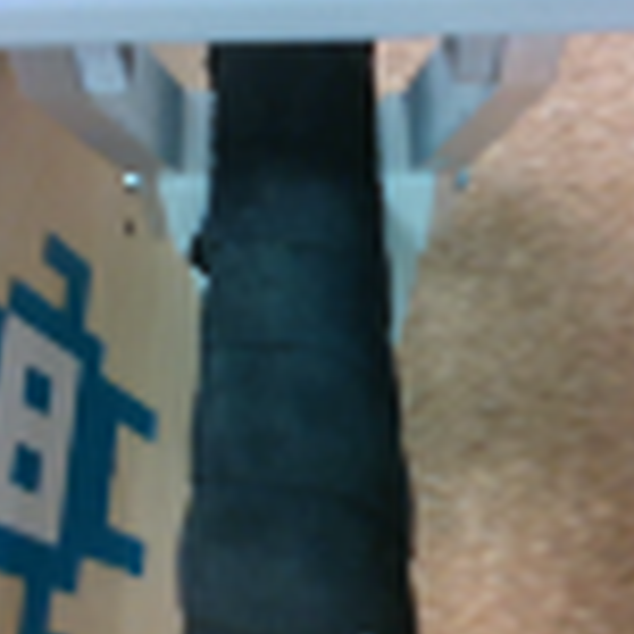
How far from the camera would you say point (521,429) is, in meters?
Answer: 0.259 m from the camera.
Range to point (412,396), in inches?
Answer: Close to 10.9 in.
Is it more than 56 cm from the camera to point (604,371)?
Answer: no
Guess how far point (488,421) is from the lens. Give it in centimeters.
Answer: The camera is 26.4 cm from point (488,421).
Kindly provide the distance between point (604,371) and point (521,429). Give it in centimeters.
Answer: The distance is about 3.0 cm.
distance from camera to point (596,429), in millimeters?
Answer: I'd estimate 252 mm.
